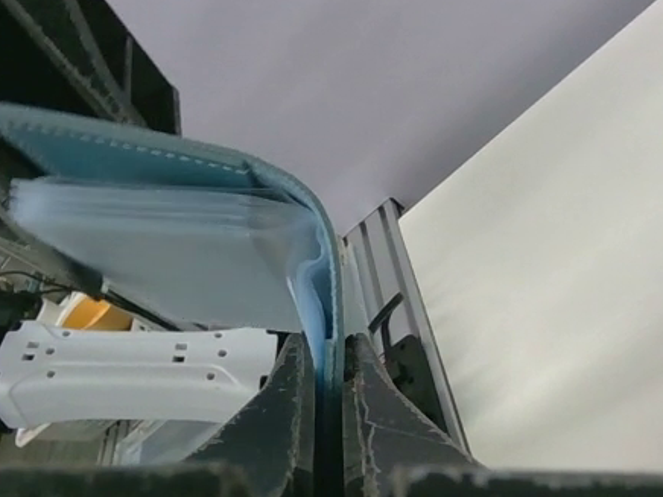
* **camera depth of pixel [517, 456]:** 17.6 inches.
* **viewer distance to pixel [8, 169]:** 6.8 inches.
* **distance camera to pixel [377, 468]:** 2.9 inches.
